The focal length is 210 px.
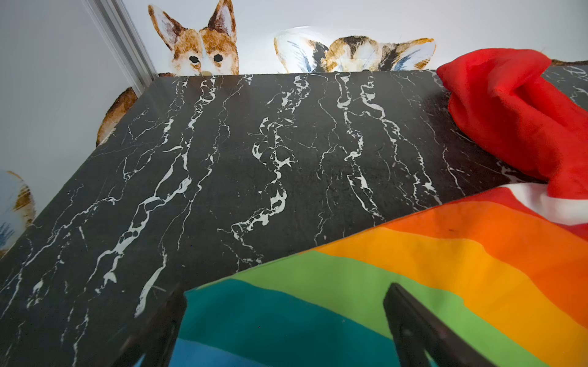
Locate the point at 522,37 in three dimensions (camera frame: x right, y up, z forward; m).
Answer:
(0.402, 0.228, 0.351)

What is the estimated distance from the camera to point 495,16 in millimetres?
334

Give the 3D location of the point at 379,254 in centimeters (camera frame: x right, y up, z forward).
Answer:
(6.5, -5.0, 14.5)

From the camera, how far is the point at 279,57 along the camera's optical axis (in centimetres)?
38.8

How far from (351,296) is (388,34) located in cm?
40.7

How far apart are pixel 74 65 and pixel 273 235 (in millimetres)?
393

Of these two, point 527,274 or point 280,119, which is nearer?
point 527,274

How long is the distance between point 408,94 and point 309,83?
15.6cm

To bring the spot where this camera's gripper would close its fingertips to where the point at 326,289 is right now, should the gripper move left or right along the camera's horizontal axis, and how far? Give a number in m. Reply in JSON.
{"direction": "right", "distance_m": 0.025}

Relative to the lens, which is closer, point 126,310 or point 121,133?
point 126,310

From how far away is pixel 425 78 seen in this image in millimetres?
343

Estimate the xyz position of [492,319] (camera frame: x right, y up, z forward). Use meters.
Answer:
(0.126, -0.081, 0.126)

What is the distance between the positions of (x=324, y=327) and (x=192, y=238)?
130mm

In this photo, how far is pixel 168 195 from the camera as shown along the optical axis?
0.22 meters

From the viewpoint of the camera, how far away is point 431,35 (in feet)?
1.17

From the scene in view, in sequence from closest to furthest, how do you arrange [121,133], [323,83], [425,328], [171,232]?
[425,328], [171,232], [121,133], [323,83]

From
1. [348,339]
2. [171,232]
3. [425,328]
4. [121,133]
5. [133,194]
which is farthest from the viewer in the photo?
[121,133]

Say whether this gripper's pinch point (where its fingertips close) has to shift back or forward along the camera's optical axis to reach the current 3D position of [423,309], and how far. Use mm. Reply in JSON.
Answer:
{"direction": "back", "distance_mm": 19}

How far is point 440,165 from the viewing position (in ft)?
0.74

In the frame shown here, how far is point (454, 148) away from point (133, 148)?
39.6cm

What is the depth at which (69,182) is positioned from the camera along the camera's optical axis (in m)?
0.23

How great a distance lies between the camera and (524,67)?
22.4 centimetres

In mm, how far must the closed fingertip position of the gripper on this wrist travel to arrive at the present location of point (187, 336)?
68

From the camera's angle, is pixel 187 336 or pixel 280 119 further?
pixel 280 119

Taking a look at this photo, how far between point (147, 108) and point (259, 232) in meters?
0.28

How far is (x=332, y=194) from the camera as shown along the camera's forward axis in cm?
20.8

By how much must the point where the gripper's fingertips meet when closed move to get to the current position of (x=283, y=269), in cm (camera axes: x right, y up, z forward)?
(-0.3, -0.8, 4.7)
